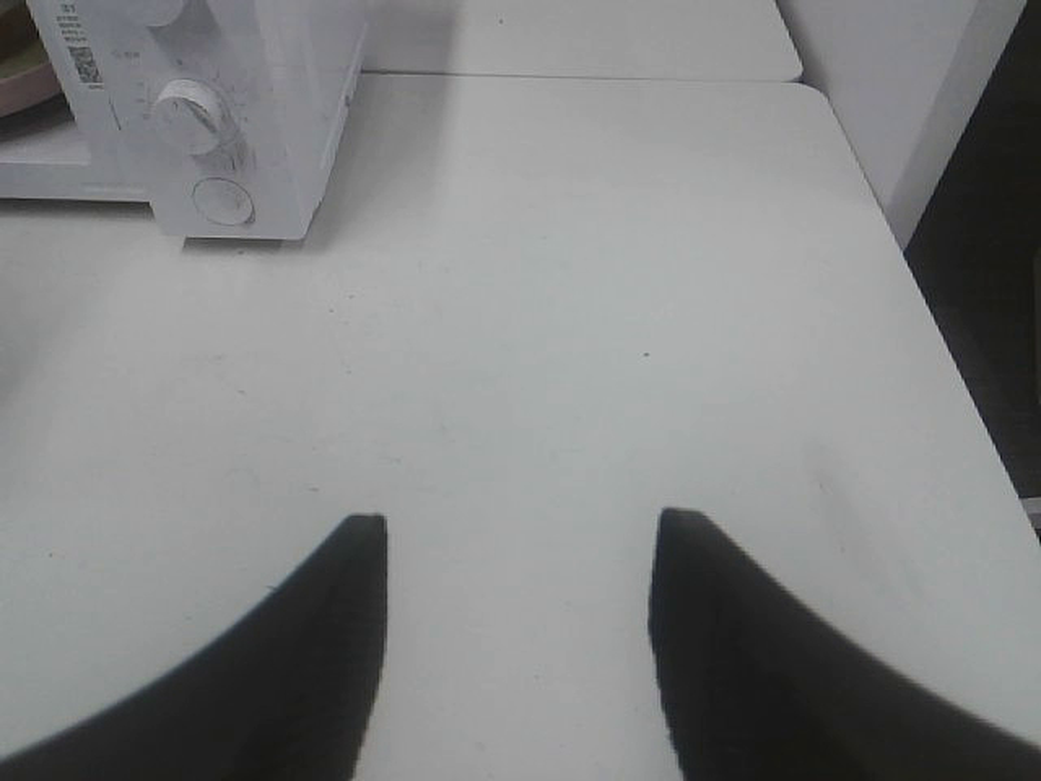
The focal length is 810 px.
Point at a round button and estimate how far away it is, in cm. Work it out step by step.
Location: (222, 202)
Edge pixels: (194, 201), (251, 201)
Size in pixels = 251 - 194 = 57 px
Actual size ≈ 3.6 cm
Distance from the camera = focal length · actual size / size in pixels = 810 · 3.6 / 57 = 51.2 cm
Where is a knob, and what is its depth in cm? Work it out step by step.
Location: (192, 121)
Edge pixels: (169, 142), (216, 95)
Size in pixels = √((216 - 169)² + (142 - 95)²) = 66 px
Actual size ≈ 3.8 cm
Distance from the camera = focal length · actual size / size in pixels = 810 · 3.8 / 66 = 46.6 cm
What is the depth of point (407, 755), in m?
0.34
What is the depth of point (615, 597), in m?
0.39
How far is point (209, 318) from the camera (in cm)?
50.3
